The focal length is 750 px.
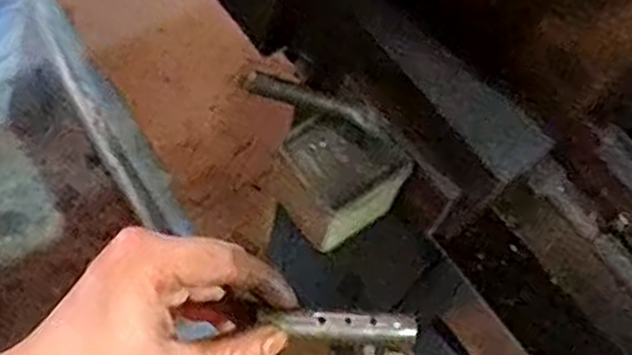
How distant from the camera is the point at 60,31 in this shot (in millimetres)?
650

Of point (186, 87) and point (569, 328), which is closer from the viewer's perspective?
point (569, 328)

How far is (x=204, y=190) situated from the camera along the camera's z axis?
1504mm

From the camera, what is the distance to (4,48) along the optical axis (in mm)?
683

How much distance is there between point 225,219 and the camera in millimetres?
1505

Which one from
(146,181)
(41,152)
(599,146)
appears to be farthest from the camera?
(41,152)

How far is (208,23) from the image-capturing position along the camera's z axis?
1547mm

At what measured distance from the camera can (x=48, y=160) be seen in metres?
0.76

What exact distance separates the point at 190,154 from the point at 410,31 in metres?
0.98

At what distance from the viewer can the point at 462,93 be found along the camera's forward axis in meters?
0.58

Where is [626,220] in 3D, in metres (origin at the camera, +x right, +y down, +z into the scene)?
(0.225, 0.032, 0.562)

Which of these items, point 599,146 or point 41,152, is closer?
point 599,146

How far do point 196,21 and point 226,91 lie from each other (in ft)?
0.56

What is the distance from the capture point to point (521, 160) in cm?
56.9

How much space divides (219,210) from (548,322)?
0.91 m

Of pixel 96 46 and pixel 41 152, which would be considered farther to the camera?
pixel 96 46

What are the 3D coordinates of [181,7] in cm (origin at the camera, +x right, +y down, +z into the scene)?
(-28.5, -36.1, 157.8)

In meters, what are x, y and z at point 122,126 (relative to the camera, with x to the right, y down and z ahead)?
(-0.160, -0.042, 0.607)

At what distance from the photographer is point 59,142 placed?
766 mm

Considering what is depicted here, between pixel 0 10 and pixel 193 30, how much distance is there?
3.046ft

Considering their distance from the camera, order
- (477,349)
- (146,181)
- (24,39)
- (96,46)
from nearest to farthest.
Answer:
(146,181) < (24,39) < (477,349) < (96,46)

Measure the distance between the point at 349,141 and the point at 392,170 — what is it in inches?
1.58
